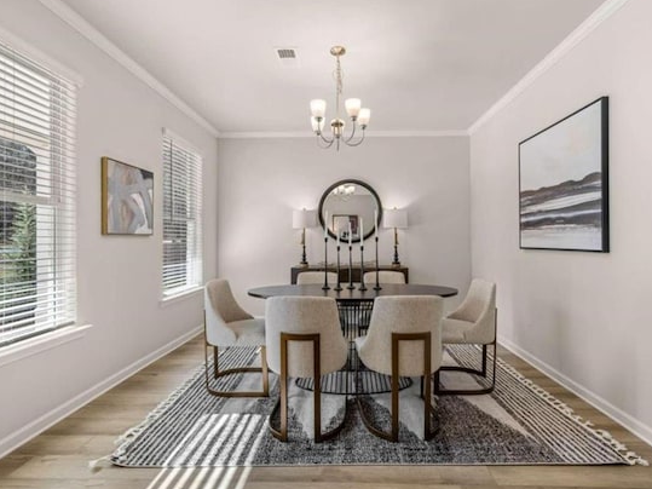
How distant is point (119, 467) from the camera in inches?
77.5

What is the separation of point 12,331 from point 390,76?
3.29m

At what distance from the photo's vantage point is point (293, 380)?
3.14 meters

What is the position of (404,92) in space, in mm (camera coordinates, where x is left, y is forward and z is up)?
(-794, 3727, 1527)

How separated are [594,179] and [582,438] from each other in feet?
5.30

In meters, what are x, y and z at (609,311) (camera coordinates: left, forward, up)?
(-1.85, 2.39, -0.44)

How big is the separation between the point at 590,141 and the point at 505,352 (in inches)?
87.7

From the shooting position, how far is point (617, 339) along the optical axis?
2.31m

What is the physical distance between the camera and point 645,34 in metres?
2.05

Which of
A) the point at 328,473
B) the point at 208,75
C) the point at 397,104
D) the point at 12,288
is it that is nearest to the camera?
the point at 328,473

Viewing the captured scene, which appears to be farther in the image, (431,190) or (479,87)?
(431,190)

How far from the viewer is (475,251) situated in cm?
487

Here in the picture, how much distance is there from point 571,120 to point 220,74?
2894 millimetres

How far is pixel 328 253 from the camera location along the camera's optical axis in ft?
16.6

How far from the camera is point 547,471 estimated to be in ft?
6.04

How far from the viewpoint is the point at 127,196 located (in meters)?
3.16

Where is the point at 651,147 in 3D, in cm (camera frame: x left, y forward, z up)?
(-182, 202, 54)

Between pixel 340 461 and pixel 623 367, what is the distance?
1.83 m

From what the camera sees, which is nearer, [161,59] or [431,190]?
[161,59]

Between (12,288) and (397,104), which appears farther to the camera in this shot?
(397,104)

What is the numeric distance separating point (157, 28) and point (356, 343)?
2545 mm

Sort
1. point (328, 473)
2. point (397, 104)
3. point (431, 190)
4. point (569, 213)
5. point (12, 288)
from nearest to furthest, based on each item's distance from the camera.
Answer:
point (328, 473)
point (12, 288)
point (569, 213)
point (397, 104)
point (431, 190)

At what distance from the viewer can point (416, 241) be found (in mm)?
5109
